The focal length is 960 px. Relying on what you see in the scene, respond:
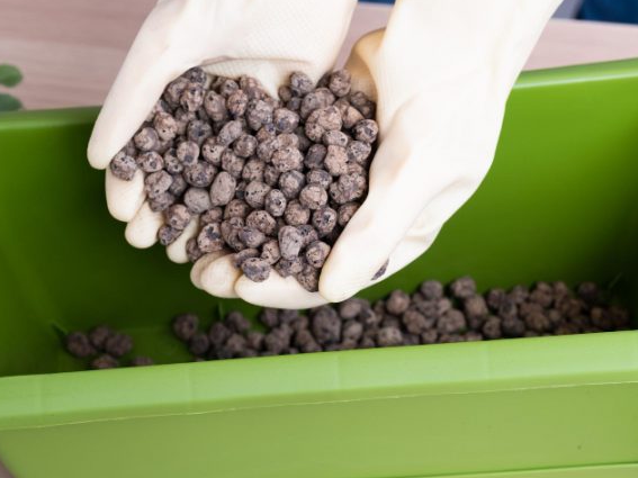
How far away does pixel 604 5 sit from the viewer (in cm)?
114

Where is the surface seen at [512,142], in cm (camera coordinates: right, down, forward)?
(15, -7, 72)

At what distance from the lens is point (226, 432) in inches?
21.6

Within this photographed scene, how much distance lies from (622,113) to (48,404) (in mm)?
456

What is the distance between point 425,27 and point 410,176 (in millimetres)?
108

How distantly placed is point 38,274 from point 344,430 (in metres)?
0.31

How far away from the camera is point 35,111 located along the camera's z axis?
0.68 meters

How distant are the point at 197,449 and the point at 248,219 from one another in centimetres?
15

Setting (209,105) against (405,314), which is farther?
(405,314)

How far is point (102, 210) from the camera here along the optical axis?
2.39ft

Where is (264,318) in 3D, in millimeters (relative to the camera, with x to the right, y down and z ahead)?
(-45, 66, 787)

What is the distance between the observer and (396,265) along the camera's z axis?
0.62 metres

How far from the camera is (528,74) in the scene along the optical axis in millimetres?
696

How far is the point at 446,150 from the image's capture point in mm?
593

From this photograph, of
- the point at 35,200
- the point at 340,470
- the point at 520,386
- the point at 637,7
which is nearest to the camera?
the point at 520,386

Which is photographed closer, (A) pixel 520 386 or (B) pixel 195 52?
(A) pixel 520 386

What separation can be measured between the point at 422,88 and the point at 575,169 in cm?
19

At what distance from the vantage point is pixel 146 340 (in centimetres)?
80

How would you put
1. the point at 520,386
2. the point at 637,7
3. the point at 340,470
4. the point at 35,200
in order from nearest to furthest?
the point at 520,386 → the point at 340,470 → the point at 35,200 → the point at 637,7

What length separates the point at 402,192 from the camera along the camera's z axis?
58 cm

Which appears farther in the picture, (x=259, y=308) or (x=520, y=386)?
(x=259, y=308)

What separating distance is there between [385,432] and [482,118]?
20 centimetres

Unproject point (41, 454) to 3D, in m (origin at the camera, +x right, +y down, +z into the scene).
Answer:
(-0.16, 0.13, 0.55)
